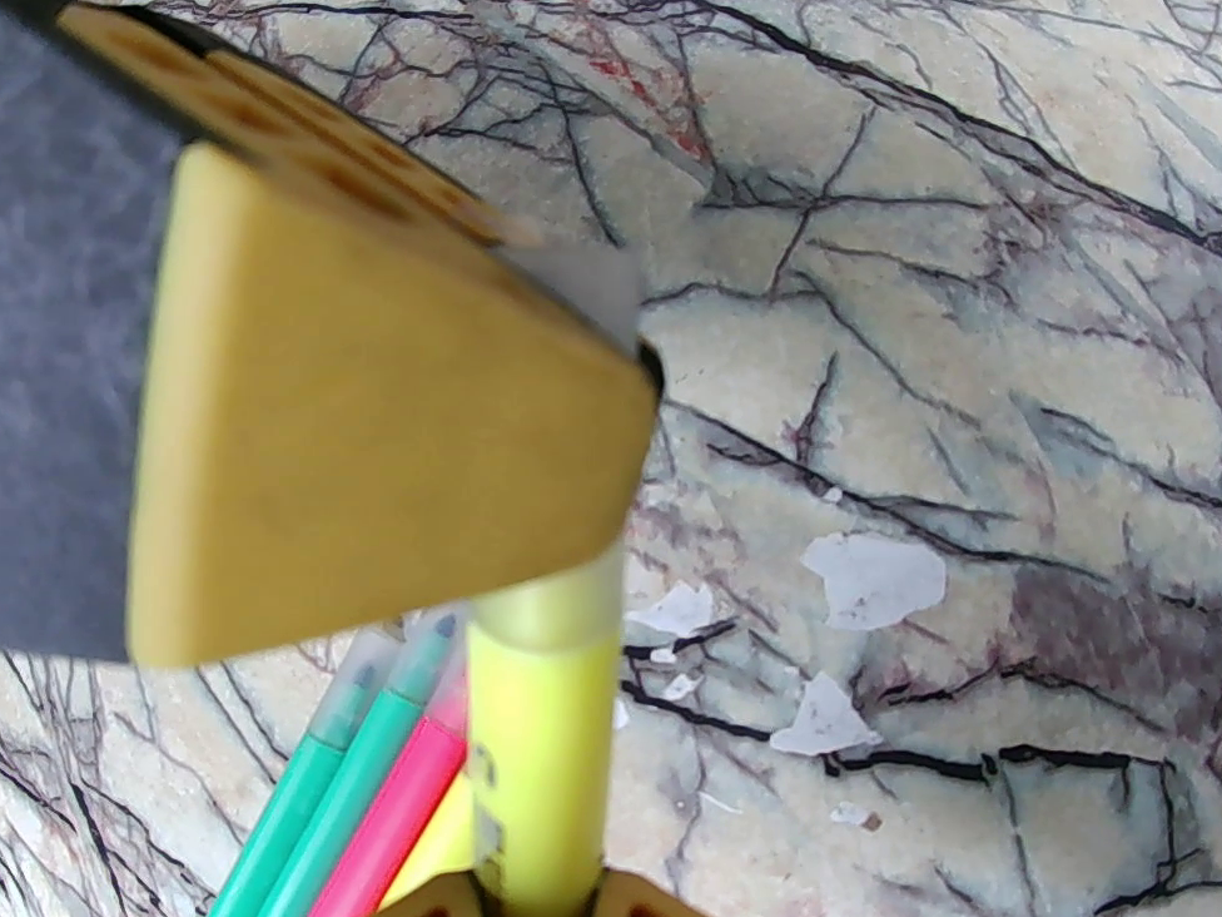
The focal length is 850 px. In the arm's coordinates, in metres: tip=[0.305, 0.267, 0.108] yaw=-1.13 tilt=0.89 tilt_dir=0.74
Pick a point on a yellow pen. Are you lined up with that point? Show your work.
Yellow pen: pixel (545, 763)
Going straight down, the gripper lands at: (559, 851)
Gap right in the picture ~ 0.005 m
Gap up in the picture ~ 0.012 m
Picture right, in the arm's axes = (cos(yaw), sin(yaw)) = (cos(-1.13), sin(-1.13)) = (0.427, -0.904)
Picture up, in the arm's axes = (-sin(yaw), cos(yaw)) = (0.904, 0.427)
Move = gap right * picture right + gap up * picture up = 0.005 * (0.427, -0.904) + 0.012 * (0.904, 0.427) = (0.013, 0.001) m
Goal = tip + move = (0.305, 0.267) + (0.013, 0.001) = (0.318, 0.268) m
Length of the move = sqrt(0.013**2 + 0.001**2) = 0.013 m
Lined up (within 0.02 m)? 0.013 < 0.02, so yes
